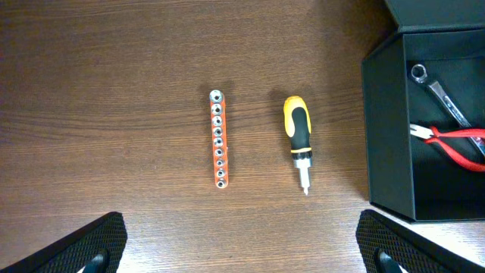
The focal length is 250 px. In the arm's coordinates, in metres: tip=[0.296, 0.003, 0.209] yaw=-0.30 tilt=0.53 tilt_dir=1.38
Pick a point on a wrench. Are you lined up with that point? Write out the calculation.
Wrench: at (418, 70)
Going straight down, the gripper lands at: (253, 175)
Gap right in the picture: about 0.205 m
Gap up in the picture: about 0.132 m
Picture right, in the arm's axes = (cos(yaw), sin(yaw)) = (cos(-0.30), sin(-0.30)) = (0.955, -0.296)
Picture up, in the arm's axes = (-sin(yaw), cos(yaw)) = (0.296, 0.955)
Move = gap right * picture right + gap up * picture up = 0.205 * (0.955, -0.296) + 0.132 * (0.296, 0.955) = (0.235, 0.065) m
New position = tip + move = (0.296, 0.003) + (0.235, 0.065) = (0.531, 0.068) m
Length of the move = sqrt(0.235^2 + 0.065^2) = 0.244 m
Lined up (within 0.02 m)? 0.244 >= 0.02, so no
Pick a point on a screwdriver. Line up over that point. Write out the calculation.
Screwdriver: at (297, 116)
Going straight down, the gripper lands at: (253, 175)
Gap right in the picture: about 0.052 m
Gap up in the picture: about 0.070 m
Picture right, in the arm's axes = (cos(yaw), sin(yaw)) = (cos(-0.30), sin(-0.30)) = (0.955, -0.296)
Picture up, in the arm's axes = (-sin(yaw), cos(yaw)) = (0.296, 0.955)
Move = gap right * picture right + gap up * picture up = 0.052 * (0.955, -0.296) + 0.070 * (0.296, 0.955) = (0.070, 0.051) m
New position = tip + move = (0.296, 0.003) + (0.070, 0.051) = (0.366, 0.054) m
Length of the move = sqrt(0.070^2 + 0.051^2) = 0.087 m
Lined up to begin with (within 0.02 m)? 0.087 >= 0.02, so no
